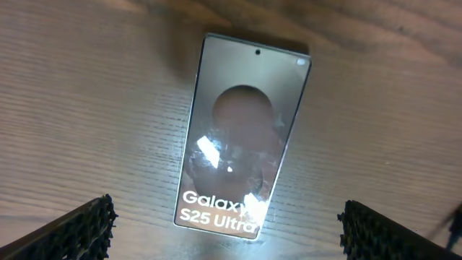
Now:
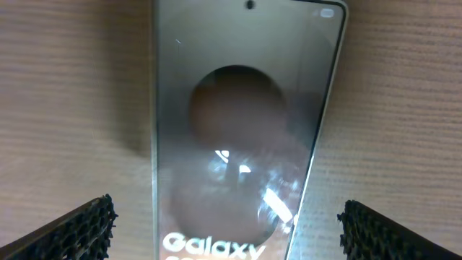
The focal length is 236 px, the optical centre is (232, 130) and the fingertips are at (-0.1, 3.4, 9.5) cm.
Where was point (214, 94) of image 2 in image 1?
[230, 100]
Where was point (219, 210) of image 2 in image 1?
[223, 176]
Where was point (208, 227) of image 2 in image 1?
[213, 188]
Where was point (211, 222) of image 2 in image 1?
[216, 185]
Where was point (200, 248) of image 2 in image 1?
[207, 203]
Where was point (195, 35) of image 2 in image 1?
[226, 66]
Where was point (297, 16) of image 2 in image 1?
[283, 62]
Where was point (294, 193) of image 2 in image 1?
[273, 168]
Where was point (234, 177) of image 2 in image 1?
[236, 155]
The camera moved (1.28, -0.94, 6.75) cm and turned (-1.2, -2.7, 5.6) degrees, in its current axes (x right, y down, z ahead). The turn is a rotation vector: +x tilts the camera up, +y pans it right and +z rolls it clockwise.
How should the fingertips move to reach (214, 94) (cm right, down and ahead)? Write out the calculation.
Match in image 1: (230, 100)
Lens distortion: small
With the camera's turn undone = (230, 100) rotated by (1.2, 2.7, -5.6) degrees = (238, 95)
Disparity in x = 238 - 214 = 24 px
Pixels from centre = 238 - 232 = 6 px
Depth = (focal length × move right - pixels from centre × move ahead) / disparity = (236 × 1.28 - 6 × 6.75) / 24 = (302.08 - 40.5) / 24 = 261.58 / 24 = 10.9 cm
Right of the camera = (x - centre x) × depth / focal length = (214 - 232) × 10.9 / 236 = -0.8 cm
Down from the camera = (y - centre y) × depth / focal length = (94 - 130) × 10.9 / 236 = -1.7 cm
From the fingertips = (right, down, depth) - fingertips = (-0.8, -1.7, 10.9) - (-0.1, 3.4, 9.5) = (-0.7, -5.1, 1.4) cm
Between the fingers? no
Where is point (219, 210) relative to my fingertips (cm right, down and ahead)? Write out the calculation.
Match in image 1: (223, 176)
Lens distortion: small
With the camera's turn undone = (223, 176) rotated by (1.2, 2.7, -5.6) degrees = (238, 171)
Disparity in y = 171 - 210 = -39 px
Pixels from centre = 171 - 130 = 41 px
Depth = (focal length × move down - pixels from centre × move ahead) / disparity = (236 × (-0.94) - 41 × 6.75) / (-39) = (-221.84 - 276.75) / (-39) = -498.59 / (-39) = 12.8 cm
Right of the camera = (x - centre x) × depth / focal length = (219 - 232) × 12.8 / 236 = -0.7 cm
Down from the camera = (y - centre y) × depth / focal length = (210 - 130) × 12.8 / 236 = 4.3 cm
From the fingertips = (right, down, depth) - fingertips = (-0.7, 4.3, 12.8) - (-0.1, 3.4, 9.5) = (-0.6, 0.9, 3.3) cm
Between the fingers? no
